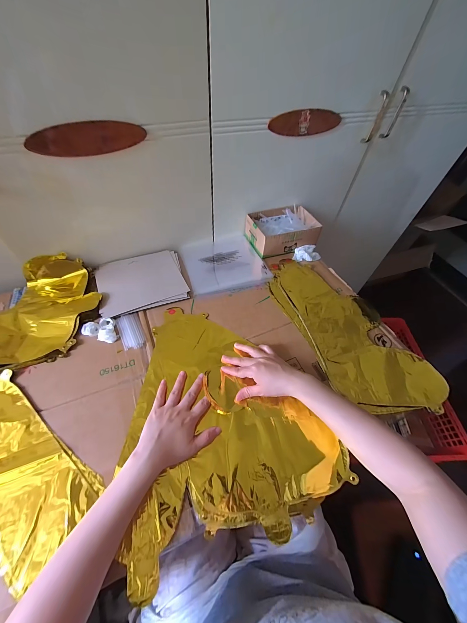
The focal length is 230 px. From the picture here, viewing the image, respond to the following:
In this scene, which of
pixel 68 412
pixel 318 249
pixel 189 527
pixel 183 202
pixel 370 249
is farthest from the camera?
pixel 318 249

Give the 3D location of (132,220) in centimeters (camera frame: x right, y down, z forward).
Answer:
(-26.2, -23.6, 59.5)

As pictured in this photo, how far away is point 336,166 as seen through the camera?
2.331 ft

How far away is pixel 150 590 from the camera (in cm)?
28.9

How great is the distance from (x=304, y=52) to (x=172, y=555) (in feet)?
3.750

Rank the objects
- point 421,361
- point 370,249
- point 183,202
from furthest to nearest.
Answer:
point 370,249 > point 183,202 > point 421,361

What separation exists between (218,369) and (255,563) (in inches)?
12.73

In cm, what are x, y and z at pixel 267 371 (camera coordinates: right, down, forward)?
(6.0, 10.4, 40.2)

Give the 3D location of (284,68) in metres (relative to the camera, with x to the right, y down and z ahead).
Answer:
(0.143, -0.675, 0.639)

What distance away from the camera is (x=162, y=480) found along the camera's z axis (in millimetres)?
349

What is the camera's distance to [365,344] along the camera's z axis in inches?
19.56

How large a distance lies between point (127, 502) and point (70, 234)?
1.775ft

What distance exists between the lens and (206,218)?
2.190 feet

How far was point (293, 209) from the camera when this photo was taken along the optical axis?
2.312 ft

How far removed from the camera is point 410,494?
0.290 metres

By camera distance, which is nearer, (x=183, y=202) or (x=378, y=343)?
(x=378, y=343)

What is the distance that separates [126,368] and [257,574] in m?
0.399

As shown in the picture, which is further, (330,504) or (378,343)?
(330,504)

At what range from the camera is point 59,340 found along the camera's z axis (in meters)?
0.470

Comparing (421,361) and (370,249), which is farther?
(370,249)

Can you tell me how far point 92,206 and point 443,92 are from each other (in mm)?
1327

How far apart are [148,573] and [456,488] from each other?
0.401 meters

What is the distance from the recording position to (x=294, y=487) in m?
0.357
